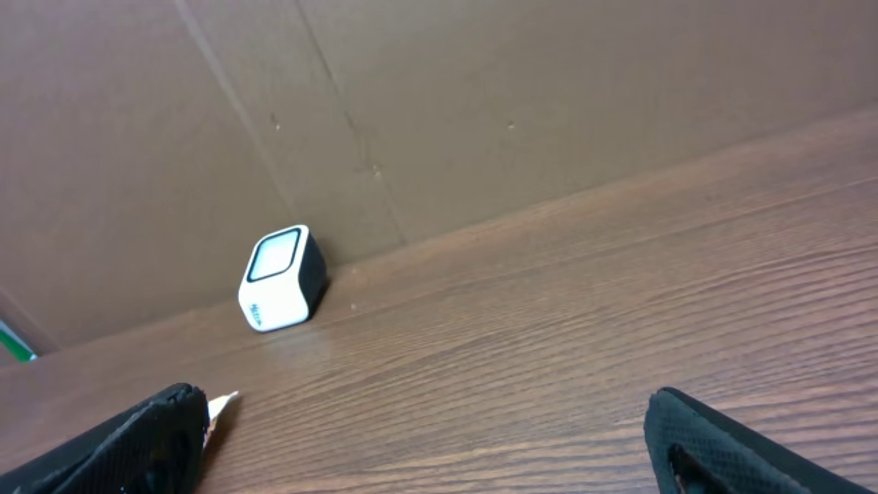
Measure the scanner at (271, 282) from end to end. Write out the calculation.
True span ≈ 12.0 cm
Opposite edges: (238, 294), (326, 264)
Span in the image = √((326 − 238)² + (294 − 264)²) = 93 px
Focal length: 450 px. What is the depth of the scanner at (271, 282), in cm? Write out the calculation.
Depth = focal length × true span / span in the image = 450 × 12.0 / 93 = 58.1 cm
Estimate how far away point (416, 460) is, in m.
0.317
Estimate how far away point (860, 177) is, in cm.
41.0
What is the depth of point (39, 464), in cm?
6.2
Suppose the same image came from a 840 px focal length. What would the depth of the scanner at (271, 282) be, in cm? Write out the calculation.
Depth = focal length × true span / span in the image = 840 × 12.0 / 93 = 108.4 cm
